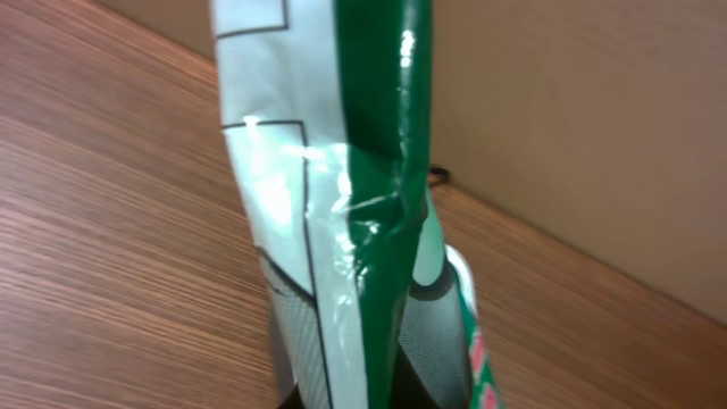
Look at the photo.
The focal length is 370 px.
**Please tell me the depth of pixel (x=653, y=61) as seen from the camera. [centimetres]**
Approx. 18.0 cm

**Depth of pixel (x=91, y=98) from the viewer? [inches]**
Approx. 8.5 in

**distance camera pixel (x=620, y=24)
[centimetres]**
Approx. 17.0 cm

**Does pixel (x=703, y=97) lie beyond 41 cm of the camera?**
No

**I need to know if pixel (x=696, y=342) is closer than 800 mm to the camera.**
Yes

